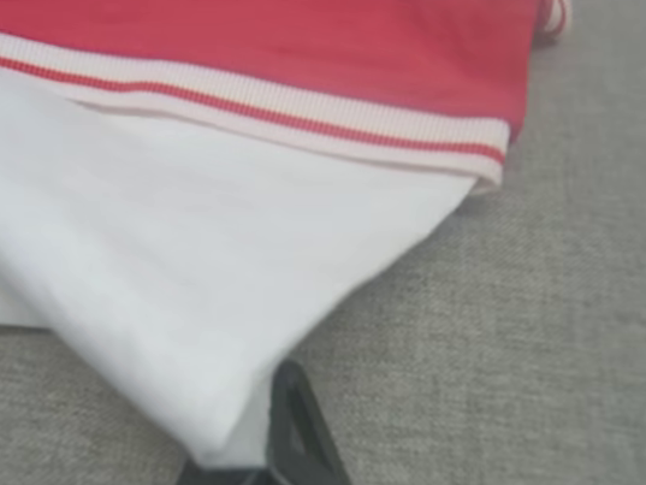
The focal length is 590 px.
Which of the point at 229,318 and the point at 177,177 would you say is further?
the point at 177,177

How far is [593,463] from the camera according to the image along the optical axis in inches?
3.93

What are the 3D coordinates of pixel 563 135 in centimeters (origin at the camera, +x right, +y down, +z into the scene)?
(5.5, -2.4, 15.0)

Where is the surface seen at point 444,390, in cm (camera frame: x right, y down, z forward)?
(2.1, 2.6, 10.4)

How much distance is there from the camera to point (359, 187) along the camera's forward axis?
11.5 cm

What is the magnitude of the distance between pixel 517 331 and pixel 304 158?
52mm

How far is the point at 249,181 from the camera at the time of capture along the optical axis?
0.112 meters

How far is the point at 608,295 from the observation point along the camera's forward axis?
0.121m

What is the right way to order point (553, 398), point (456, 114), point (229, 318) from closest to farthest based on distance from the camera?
point (229, 318)
point (553, 398)
point (456, 114)

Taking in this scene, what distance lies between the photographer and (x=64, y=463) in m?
0.088

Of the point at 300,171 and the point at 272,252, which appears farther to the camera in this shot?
the point at 300,171

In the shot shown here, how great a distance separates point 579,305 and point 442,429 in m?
0.039

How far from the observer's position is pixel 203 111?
0.122 meters

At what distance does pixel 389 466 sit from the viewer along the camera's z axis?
95mm

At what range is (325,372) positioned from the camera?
102 mm

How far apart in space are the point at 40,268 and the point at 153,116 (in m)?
0.048

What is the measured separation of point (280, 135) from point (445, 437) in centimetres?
6.5

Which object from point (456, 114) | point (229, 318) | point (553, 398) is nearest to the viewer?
point (229, 318)

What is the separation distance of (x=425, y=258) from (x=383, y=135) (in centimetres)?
2.6

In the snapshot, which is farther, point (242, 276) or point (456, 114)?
point (456, 114)

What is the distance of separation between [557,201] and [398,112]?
4.0 centimetres

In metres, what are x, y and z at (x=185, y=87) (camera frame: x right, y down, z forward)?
(-0.029, -0.032, 0.125)

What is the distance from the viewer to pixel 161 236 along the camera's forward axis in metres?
0.092
